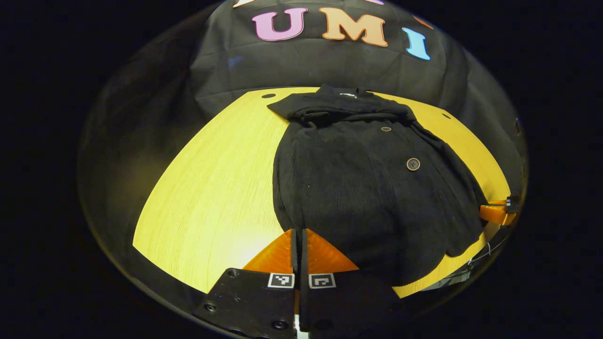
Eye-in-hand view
From this vantage point, how far off is the spot at pixel (333, 267)?
[1] 3.7 centimetres
[2] 7.7 centimetres
Answer: 2
need distance the spot at pixel (365, 147) to the spot at pixel (230, 166)
[1] 12.6 centimetres
[2] 20.6 centimetres
Answer: 2
Depth to the spot at pixel (280, 237), please.
[1] 5.7 centimetres
[2] 11.6 centimetres
Answer: 2
